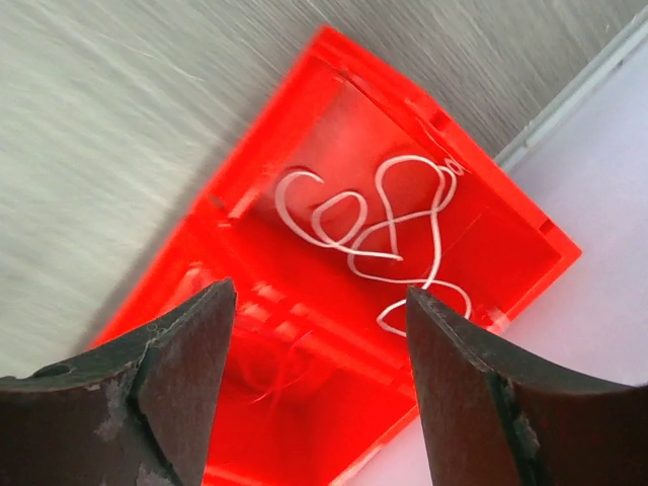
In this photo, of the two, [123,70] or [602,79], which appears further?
[602,79]

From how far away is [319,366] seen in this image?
0.341 meters

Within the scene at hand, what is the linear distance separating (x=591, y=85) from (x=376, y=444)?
276 mm

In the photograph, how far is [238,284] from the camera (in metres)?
0.217

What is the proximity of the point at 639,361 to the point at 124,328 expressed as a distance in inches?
10.74

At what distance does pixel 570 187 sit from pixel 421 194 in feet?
0.330

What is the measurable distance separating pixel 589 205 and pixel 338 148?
164 millimetres

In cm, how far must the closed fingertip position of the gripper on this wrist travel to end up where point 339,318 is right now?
8.9

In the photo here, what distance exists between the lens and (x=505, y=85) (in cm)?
27.6

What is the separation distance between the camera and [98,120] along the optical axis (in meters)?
0.236

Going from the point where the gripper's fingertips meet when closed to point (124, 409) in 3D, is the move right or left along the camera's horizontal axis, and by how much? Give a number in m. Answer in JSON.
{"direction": "left", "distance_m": 0.029}

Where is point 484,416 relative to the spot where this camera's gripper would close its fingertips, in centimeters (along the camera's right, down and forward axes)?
(3.0, 1.2, -7.5)

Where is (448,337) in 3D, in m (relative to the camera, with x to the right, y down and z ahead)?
(0.027, 0.021, 0.096)

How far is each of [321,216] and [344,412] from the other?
0.143 meters

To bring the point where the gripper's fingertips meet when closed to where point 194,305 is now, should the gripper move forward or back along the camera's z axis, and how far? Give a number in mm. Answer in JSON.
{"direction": "back", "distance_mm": 32}

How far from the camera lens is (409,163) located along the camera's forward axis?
0.925 ft

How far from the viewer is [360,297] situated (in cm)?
28.6

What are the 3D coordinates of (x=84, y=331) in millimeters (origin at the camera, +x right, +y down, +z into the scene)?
(-160, 59, 291)

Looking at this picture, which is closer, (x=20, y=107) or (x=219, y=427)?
(x=20, y=107)

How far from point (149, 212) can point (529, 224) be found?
216mm

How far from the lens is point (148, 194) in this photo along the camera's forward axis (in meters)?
0.259

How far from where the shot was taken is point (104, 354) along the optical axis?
86 millimetres

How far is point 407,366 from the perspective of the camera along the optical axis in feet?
0.837

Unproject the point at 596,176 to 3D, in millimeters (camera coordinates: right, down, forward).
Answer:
(178, -43, 283)

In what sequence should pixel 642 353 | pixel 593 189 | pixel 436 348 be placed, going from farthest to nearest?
pixel 593 189
pixel 642 353
pixel 436 348

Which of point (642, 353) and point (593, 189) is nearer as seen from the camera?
point (642, 353)

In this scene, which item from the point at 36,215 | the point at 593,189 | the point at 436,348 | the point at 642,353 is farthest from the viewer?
the point at 593,189
